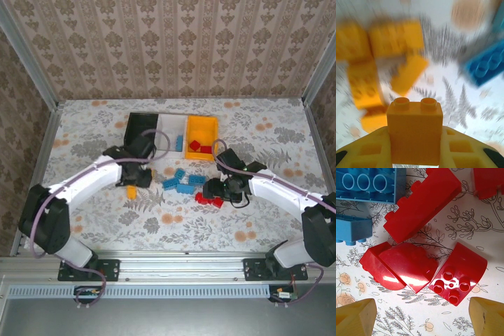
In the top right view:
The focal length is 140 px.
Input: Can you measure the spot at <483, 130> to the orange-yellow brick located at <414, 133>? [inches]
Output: Around 5.9 in, point to point.
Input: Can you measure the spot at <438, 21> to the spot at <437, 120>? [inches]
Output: Around 5.2 in, point to point.
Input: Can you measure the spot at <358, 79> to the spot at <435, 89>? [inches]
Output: Around 3.7 in, point to point.
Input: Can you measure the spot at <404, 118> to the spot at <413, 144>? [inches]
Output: Around 0.7 in, point to point.
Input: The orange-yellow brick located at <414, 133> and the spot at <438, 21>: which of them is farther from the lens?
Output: The spot at <438, 21> is further away.
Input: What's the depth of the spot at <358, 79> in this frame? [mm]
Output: The spot at <358, 79> sits about 152 mm away.
